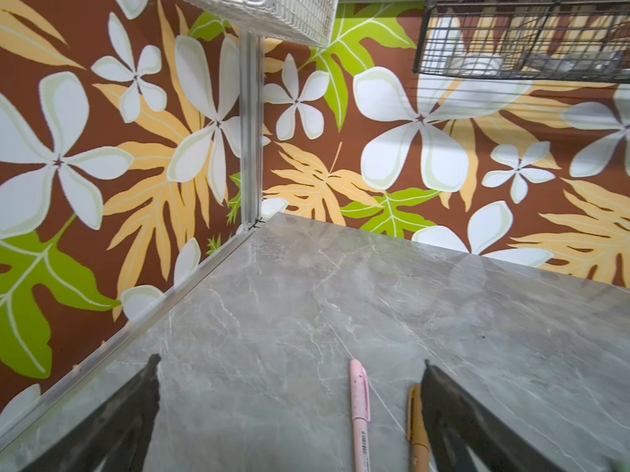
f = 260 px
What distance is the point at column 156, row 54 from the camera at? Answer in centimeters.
30.9 centimeters
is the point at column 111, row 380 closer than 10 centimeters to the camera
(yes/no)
no
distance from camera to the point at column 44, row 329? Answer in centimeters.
24.3 centimeters
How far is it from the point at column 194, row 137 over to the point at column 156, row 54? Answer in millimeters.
116 millimeters
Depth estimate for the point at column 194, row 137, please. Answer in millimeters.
406 millimeters
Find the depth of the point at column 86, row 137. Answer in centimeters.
24.7 centimeters
